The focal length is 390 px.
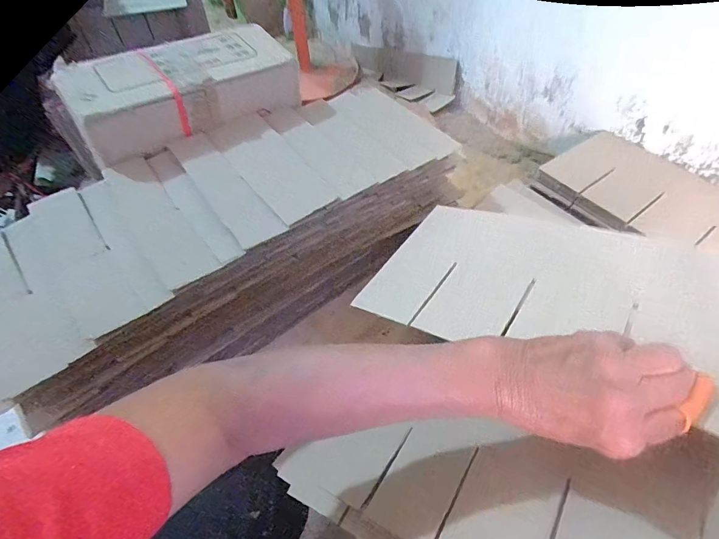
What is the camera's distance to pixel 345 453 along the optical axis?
0.43 meters

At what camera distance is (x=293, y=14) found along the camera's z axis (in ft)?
3.36

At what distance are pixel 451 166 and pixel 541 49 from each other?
0.39m

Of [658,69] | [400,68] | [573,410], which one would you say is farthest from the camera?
[400,68]

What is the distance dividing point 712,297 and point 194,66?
0.58 meters

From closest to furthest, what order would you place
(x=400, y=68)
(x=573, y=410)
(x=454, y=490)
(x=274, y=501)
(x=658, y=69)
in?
(x=573, y=410) < (x=454, y=490) < (x=274, y=501) < (x=658, y=69) < (x=400, y=68)

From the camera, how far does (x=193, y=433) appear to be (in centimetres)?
25.3

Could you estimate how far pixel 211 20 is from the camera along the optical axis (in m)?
1.43

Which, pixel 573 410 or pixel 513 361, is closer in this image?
pixel 573 410

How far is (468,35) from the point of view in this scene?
0.84m

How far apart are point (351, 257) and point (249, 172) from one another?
18.5 centimetres

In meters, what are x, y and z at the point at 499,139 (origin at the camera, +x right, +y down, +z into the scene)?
(0.318, -0.297, 0.896)

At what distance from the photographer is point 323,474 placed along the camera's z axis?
1.414 ft

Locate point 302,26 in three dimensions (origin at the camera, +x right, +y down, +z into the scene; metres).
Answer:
(-0.153, -0.647, 1.048)

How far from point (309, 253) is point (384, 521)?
0.970 ft

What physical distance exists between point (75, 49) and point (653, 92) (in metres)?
1.26

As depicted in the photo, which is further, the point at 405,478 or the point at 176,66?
the point at 176,66

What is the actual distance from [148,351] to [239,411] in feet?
0.66

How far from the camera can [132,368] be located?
41.5 centimetres

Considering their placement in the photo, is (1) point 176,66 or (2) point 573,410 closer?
(2) point 573,410

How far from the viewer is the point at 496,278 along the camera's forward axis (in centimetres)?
39.2

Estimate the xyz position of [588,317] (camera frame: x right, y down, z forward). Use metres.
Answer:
(0.193, 0.041, 0.332)

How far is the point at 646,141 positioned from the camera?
0.68m
